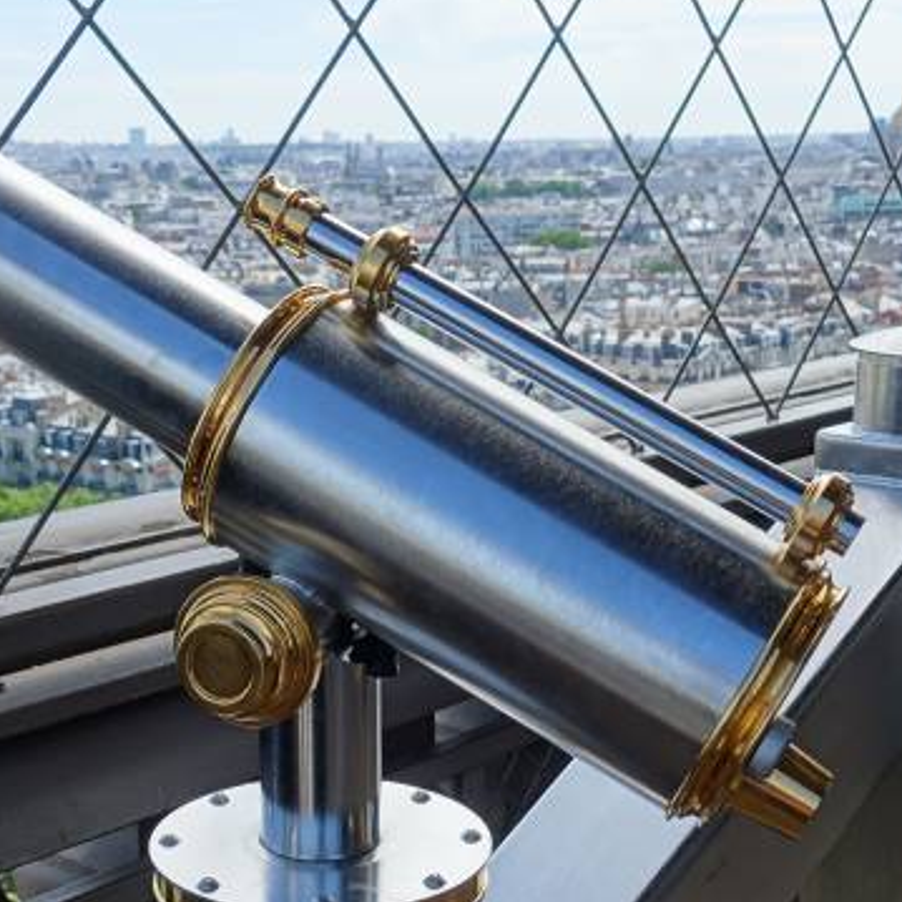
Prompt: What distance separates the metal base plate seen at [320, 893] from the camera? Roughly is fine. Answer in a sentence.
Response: The camera's distance to the metal base plate seen at [320, 893] comes out to 99 cm.

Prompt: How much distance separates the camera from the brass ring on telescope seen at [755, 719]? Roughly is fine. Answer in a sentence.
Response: In this image, the depth of the brass ring on telescope seen at [755, 719] is roughly 88 cm.

